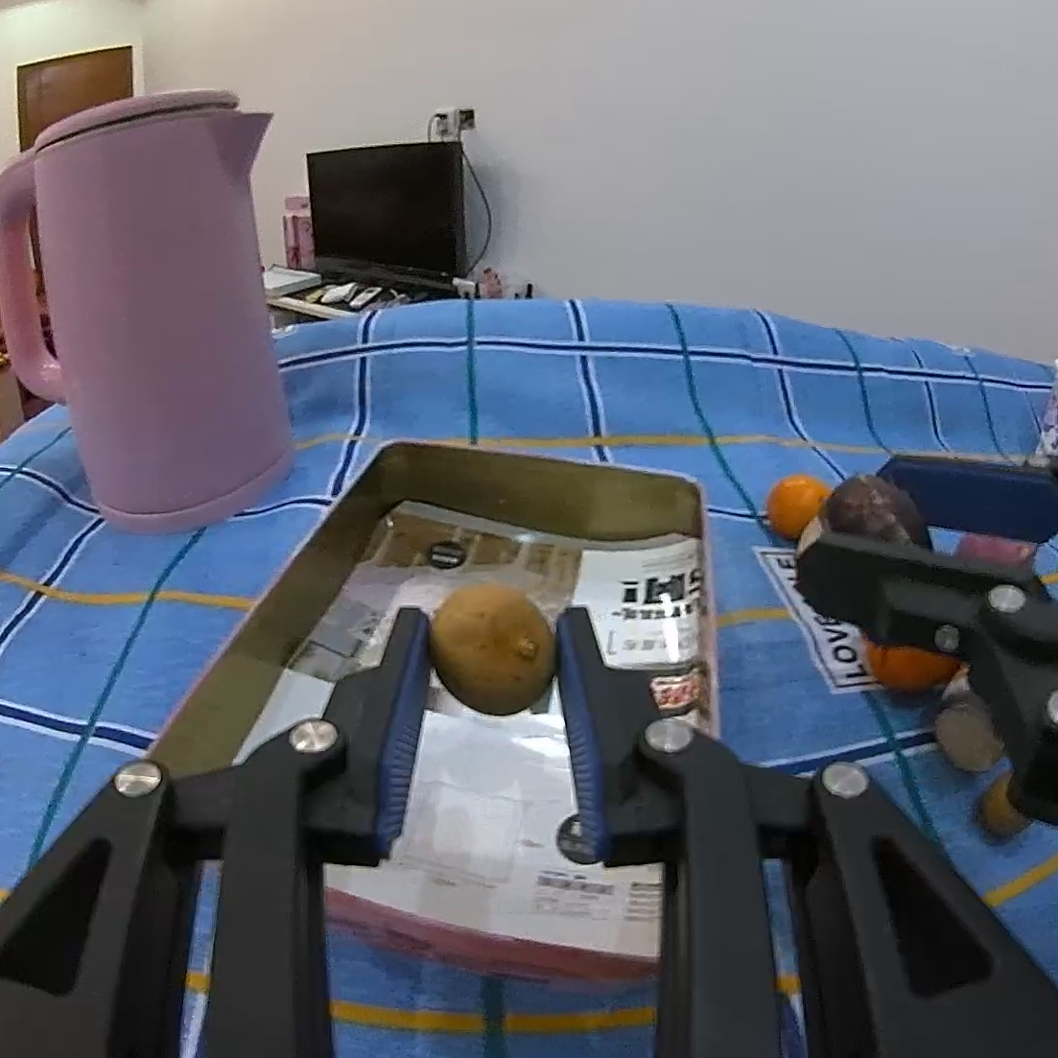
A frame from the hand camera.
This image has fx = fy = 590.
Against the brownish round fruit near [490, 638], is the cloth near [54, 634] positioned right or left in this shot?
left

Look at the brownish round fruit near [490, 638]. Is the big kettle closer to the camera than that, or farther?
farther

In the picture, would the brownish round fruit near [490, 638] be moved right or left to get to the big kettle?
left

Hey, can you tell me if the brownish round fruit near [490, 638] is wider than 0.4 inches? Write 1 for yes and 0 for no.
1

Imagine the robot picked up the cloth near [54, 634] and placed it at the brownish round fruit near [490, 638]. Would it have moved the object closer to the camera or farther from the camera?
closer

